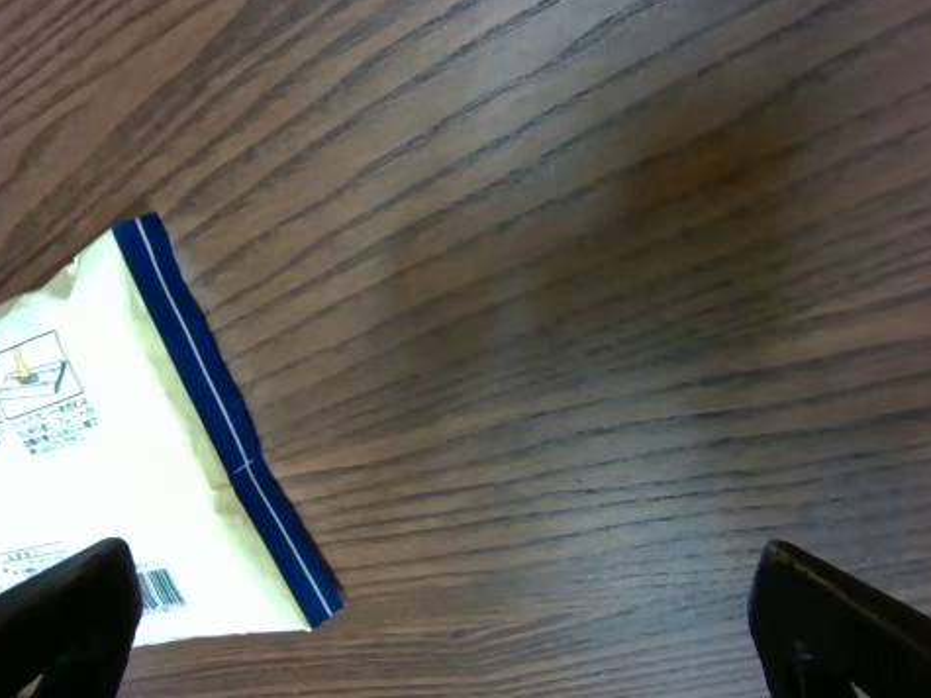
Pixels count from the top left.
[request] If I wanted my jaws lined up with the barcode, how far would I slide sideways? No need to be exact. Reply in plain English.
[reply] The sideways correction needed to align the end effector with the barcode is 9 centimetres left.
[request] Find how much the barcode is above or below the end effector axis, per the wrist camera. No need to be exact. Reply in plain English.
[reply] The up/down offset of the barcode from the tool axis, in the end effector's frame, is 8 centimetres down.
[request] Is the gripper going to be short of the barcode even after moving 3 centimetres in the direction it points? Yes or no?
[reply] Yes.
